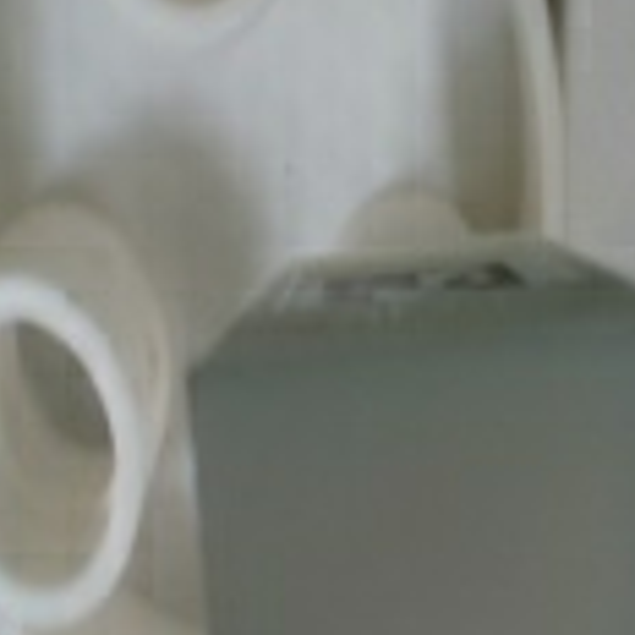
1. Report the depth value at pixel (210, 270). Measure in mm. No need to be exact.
approx. 146 mm
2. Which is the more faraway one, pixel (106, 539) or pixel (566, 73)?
pixel (106, 539)
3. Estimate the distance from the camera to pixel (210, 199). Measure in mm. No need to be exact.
approx. 144 mm
